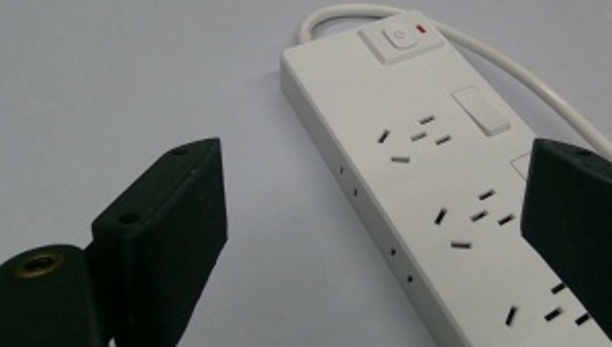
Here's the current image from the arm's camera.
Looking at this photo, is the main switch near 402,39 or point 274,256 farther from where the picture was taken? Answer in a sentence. The main switch near 402,39 is farther.
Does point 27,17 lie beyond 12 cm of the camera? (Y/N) Y.
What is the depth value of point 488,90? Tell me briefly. About 21.0 cm.
